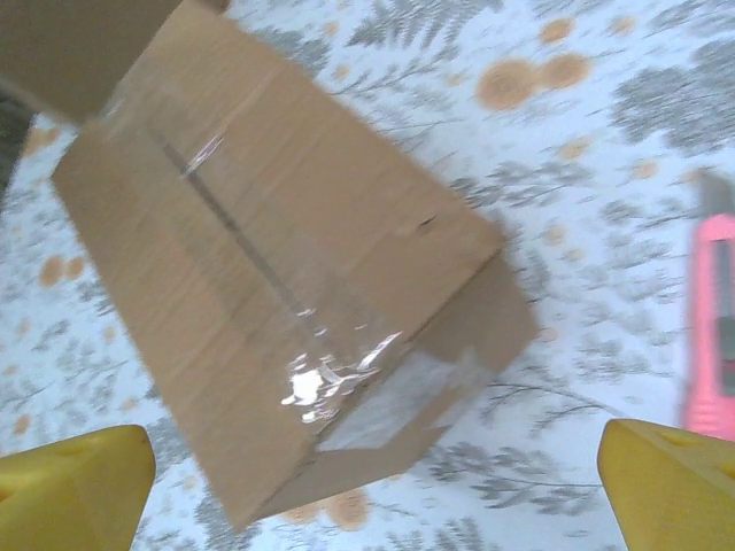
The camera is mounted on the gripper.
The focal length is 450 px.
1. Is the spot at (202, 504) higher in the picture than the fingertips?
No.
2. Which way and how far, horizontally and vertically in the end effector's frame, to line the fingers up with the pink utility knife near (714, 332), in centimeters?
Right 19.3 centimeters / down 6.3 centimeters.
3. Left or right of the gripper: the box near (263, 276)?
Left.
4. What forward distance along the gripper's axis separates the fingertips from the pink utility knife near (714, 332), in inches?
5.5 inches.
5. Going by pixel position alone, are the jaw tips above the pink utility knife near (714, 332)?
No.
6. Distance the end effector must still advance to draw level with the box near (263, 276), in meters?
0.087 meters.
